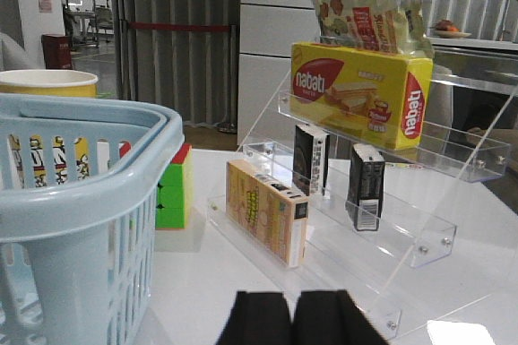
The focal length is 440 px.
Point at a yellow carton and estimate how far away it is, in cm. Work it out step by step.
Location: (365, 94)
Opposite edges: (352, 135), (363, 50)
Span in the image = √((363 − 352)² + (135 − 50)²) = 86 px
True span ≈ 9.2 cm
Depth = focal length × true span / span in the image = 440 × 9.2 / 86 = 47.1 cm
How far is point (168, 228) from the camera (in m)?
0.577
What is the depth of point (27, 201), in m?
0.195
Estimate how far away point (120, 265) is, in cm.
29.3
